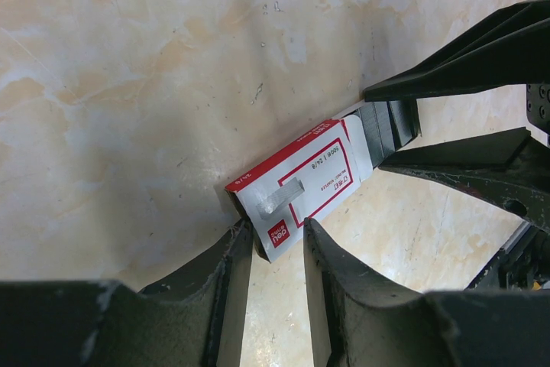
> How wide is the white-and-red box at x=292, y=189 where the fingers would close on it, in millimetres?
40 millimetres
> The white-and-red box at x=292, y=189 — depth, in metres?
0.152 metres
